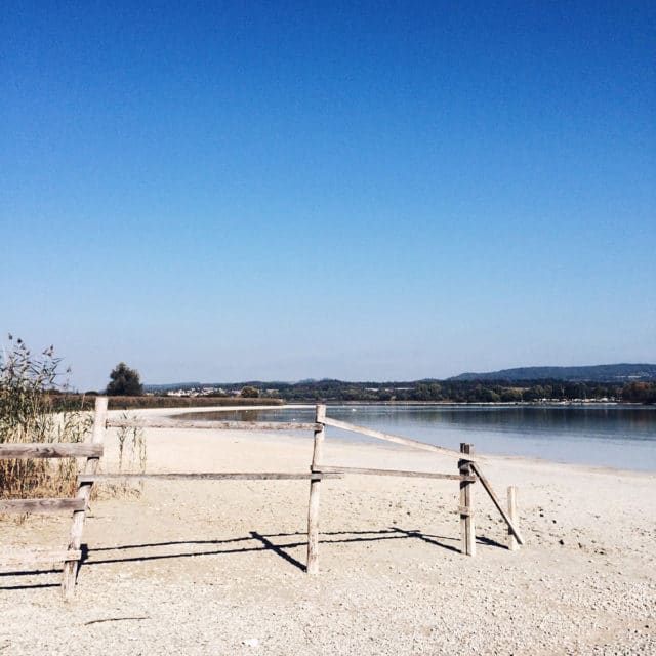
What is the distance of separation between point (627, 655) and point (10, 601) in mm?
5613

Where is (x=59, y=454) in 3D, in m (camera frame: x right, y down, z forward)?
(-2.72, 1.28, 6.45)

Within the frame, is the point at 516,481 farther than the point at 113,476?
Yes

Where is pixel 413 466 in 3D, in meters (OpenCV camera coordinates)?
(2.71, 4.39, 20.11)

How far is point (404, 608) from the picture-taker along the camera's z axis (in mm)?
6363

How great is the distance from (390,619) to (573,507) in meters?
8.04

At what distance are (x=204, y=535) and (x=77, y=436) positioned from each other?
362cm

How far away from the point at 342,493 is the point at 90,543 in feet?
20.8

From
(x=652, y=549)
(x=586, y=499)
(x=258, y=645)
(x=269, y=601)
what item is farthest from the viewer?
(x=586, y=499)

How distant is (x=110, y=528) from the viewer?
931 cm

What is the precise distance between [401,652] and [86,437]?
11.3 meters

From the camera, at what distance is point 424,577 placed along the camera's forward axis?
24.6ft

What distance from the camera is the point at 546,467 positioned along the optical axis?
21297 mm

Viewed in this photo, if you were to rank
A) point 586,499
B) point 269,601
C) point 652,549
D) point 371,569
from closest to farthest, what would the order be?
point 269,601 → point 371,569 → point 652,549 → point 586,499

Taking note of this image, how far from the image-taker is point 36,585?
6598 mm

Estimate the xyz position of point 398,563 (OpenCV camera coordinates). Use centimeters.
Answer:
(90, 300, 811)

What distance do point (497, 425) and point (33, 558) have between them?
4666 cm

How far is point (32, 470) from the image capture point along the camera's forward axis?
32.7 feet

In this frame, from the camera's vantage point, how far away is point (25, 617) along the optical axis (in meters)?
5.71

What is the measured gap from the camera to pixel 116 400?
64750mm

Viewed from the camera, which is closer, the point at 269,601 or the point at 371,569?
the point at 269,601

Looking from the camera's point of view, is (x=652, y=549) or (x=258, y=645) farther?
(x=652, y=549)

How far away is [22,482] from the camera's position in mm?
9836
